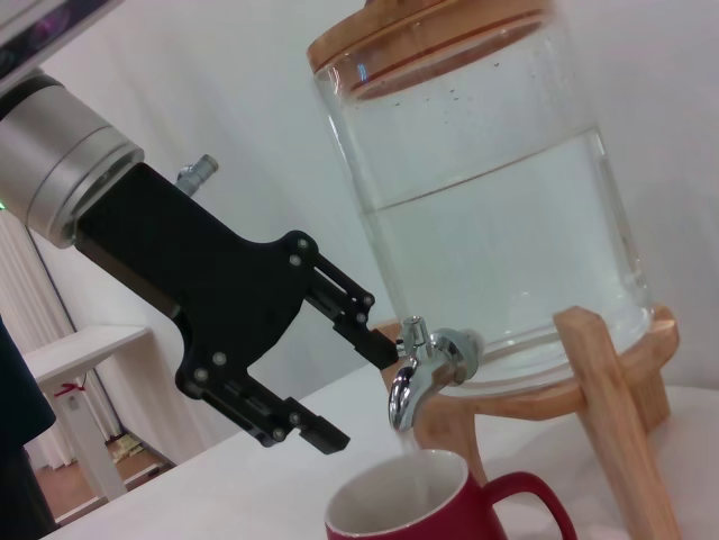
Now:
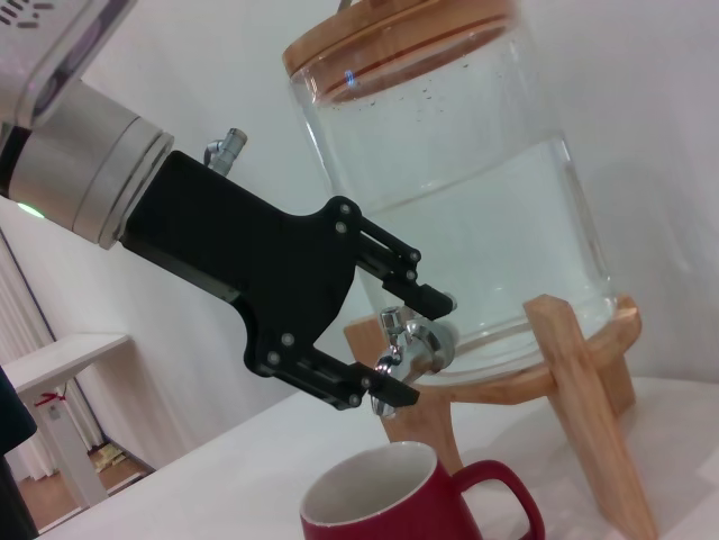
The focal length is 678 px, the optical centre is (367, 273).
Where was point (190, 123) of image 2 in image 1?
[211, 117]
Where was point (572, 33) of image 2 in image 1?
[607, 30]
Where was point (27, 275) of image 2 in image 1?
[49, 265]
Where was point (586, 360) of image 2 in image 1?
[618, 377]
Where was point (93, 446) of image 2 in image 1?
[111, 436]
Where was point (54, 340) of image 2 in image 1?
[74, 331]
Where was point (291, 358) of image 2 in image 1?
moved
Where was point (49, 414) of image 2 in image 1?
[69, 404]
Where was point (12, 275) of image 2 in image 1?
[35, 265]
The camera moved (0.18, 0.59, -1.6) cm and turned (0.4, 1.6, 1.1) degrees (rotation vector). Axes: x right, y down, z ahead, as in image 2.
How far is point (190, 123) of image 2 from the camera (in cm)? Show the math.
Match in image 1: (211, 117)
Lens distortion: small
Without the rotation = (211, 117) rotated by (-0.4, -1.6, -1.1) degrees = (188, 124)
Shift in x = 188 − 190 = -2 px, too small to triangulate
Estimated depth ≈ 111.4 cm
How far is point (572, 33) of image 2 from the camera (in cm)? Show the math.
Match in image 1: (607, 30)
Lens distortion: small
Without the rotation = (607, 30) rotated by (-0.4, -1.6, -1.1) degrees = (581, 33)
Shift in x = 581 − 572 = 9 px, too small to triangulate
Estimated depth ≈ 52.5 cm
